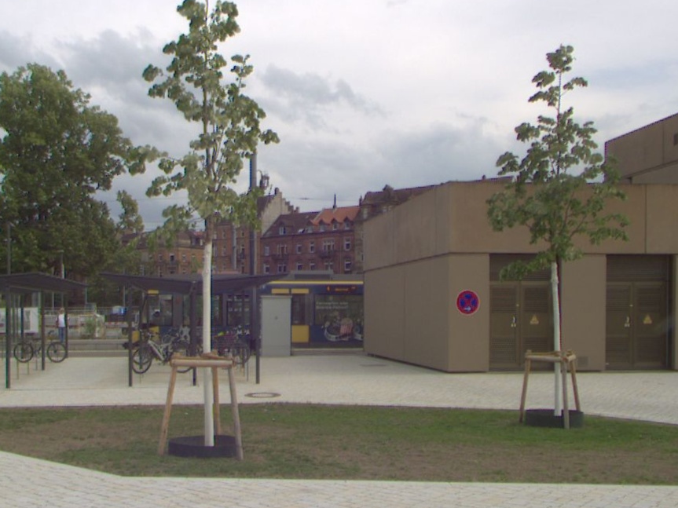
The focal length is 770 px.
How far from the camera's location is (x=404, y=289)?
23100 mm

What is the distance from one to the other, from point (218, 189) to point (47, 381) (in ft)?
37.5

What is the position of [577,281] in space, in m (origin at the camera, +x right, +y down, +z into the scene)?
(5.82, 0.69, 19.99)

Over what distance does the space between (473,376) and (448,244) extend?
318cm

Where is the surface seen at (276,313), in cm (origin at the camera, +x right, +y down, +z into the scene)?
(-223, 200, 2695)

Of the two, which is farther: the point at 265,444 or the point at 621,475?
the point at 265,444

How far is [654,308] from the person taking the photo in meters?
20.8

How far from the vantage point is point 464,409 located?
1452cm

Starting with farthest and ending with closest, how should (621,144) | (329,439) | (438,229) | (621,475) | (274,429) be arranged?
(621,144) > (438,229) > (274,429) > (329,439) > (621,475)

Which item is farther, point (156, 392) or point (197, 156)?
point (156, 392)

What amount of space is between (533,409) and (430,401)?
1.96 meters

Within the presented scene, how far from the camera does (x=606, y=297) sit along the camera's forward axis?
66.0 feet

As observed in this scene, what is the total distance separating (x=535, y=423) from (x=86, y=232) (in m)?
52.9

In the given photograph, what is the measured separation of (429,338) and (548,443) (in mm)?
10068

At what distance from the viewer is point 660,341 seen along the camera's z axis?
20701mm

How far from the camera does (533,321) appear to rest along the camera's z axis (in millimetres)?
20057

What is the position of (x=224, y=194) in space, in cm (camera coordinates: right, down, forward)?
(-137, -68, 907)

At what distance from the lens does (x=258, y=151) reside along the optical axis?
9.59 m

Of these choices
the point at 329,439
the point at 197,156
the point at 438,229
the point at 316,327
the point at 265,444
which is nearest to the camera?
the point at 197,156

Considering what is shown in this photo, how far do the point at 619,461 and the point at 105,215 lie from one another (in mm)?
57904

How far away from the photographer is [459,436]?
1149cm

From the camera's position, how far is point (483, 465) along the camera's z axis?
28.4 ft

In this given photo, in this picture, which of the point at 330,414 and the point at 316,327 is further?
the point at 316,327
